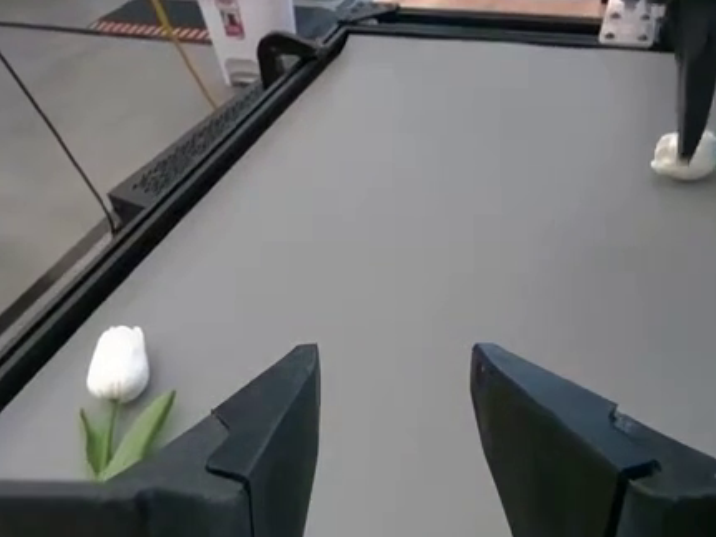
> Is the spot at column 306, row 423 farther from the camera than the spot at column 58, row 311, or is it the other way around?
the spot at column 58, row 311
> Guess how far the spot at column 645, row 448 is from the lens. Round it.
0.06 metres
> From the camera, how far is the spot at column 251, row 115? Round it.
0.52 metres
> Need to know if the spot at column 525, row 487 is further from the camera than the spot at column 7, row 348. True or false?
false
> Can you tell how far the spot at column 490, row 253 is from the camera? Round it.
0.37 metres
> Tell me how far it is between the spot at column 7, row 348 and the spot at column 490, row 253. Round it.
0.32 metres
